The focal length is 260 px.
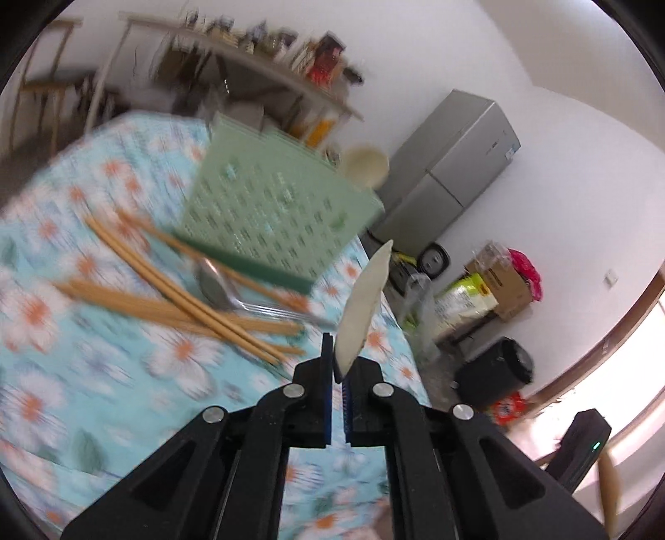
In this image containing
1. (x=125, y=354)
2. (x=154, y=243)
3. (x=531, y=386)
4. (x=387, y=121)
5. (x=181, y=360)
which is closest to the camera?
(x=125, y=354)

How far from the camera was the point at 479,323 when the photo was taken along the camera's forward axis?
1576 millimetres

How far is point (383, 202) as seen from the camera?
2.031 m

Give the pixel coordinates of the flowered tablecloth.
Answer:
(83,366)

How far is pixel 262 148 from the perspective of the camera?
0.571 feet

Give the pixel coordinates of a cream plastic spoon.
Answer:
(365, 299)

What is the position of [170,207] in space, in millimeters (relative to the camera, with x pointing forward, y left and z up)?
(242, 186, 82)

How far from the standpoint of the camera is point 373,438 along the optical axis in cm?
6.2

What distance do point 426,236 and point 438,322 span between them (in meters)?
0.989

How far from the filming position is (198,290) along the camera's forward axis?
204 mm

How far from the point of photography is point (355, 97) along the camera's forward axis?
1737 mm

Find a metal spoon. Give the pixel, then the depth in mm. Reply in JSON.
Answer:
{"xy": [216, 287], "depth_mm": 200}

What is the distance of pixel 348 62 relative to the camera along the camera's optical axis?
1438mm

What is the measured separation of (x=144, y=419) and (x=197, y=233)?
0.167 metres

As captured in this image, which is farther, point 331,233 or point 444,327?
point 444,327

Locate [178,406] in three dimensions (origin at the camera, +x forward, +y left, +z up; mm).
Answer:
(133, 104, -85)

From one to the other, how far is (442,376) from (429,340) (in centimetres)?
36.4

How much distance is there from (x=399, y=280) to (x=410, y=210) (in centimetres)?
63.1

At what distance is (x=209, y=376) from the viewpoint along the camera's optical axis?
16.5 cm

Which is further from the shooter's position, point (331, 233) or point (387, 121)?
point (387, 121)
